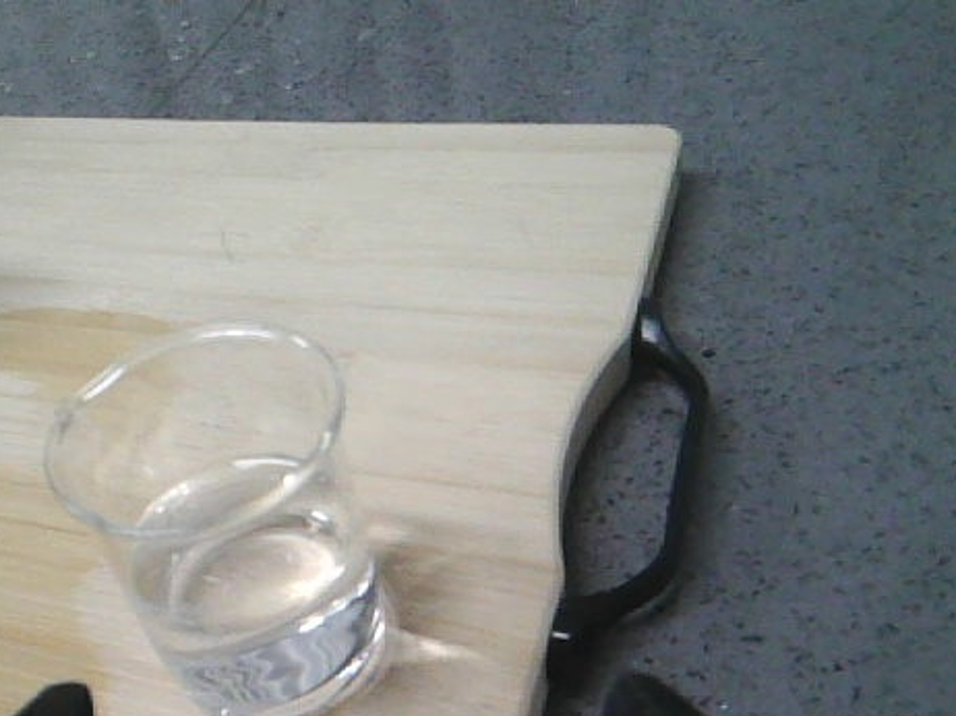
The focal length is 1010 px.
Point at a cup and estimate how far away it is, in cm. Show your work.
Position in the image: (294, 594)
Edge pixels: (145, 351), (361, 687)
Size in the image = sqrt((361 - 145)^2 + (687 - 351)^2) = 399 px
True size: about 7.3 cm
Depth = focal length * true size / size in the image = 1010 * 7.3 / 399 = 18.5 cm
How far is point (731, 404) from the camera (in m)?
0.25
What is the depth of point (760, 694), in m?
0.19
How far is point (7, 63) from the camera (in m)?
0.48
